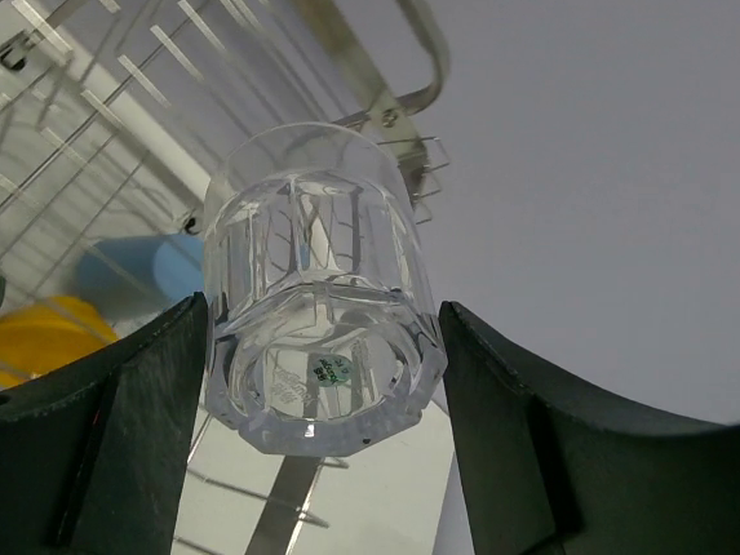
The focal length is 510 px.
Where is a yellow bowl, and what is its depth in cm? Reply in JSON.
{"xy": [40, 338], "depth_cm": 41.3}
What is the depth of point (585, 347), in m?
0.713
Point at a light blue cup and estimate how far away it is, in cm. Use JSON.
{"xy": [137, 276], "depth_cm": 43.8}
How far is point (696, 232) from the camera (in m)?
0.495
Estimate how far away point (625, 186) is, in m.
0.480
